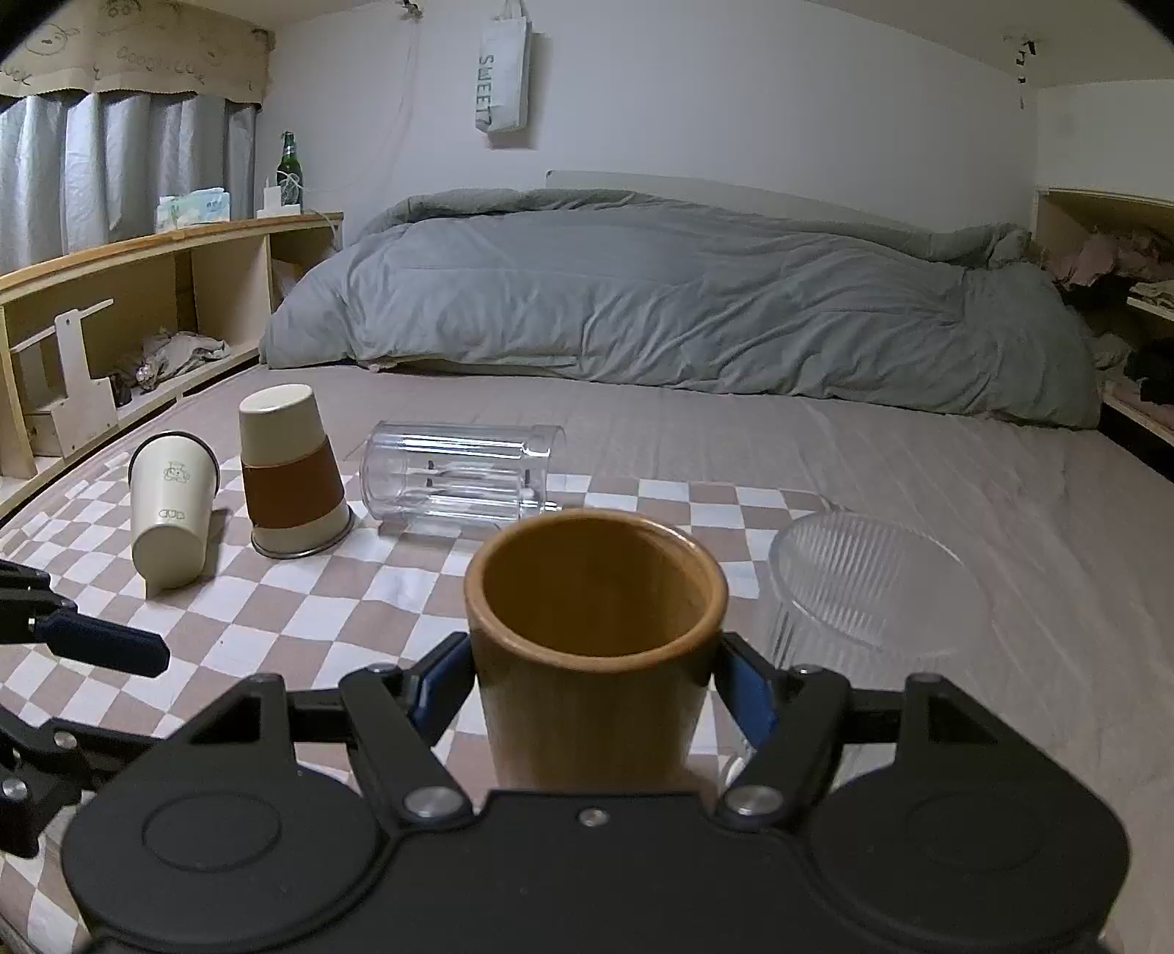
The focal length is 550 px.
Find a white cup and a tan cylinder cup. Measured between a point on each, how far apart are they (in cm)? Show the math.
White cup: at (173, 472), depth ≈ 30.1 cm
Tan cylinder cup: at (596, 614), depth ≈ 16.0 cm
Offset in the image plane ≈ 30.7 cm
Depth offset = 30.1 − 16.0 = 14.1 cm
Total distance = √(offset in the image plane² + depth offset²) = √(30.7² + 14.1²) = 33.8 cm
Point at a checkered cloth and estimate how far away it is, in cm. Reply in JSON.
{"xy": [381, 597], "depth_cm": 30.7}
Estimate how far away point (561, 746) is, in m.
0.117
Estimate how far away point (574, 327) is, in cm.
94.3
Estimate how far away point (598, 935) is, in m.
0.037
